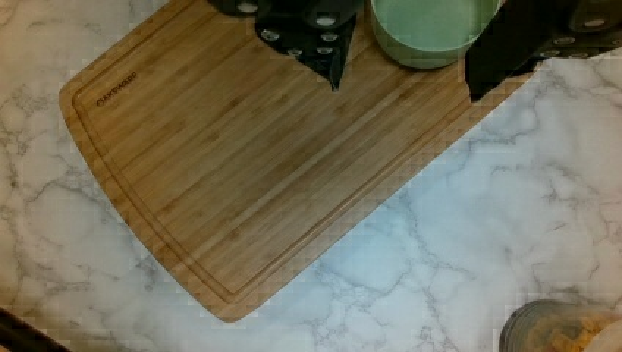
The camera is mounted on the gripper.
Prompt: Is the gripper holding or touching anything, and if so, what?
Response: Its fingers are open on either side of a green bowl, but it's not clear whether they are touching it.

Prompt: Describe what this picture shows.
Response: A wooden cutting board lies on a white marble-patterned surface, with a green bowl between the black gripper fingers at the top and part of a container at the lower right.

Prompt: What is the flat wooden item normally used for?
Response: It is normally used as a surface for cutting and chopping food.

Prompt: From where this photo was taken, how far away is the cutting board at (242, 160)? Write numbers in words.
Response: forty-four centimetres

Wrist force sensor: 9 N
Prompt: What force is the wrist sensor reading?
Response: 9 N

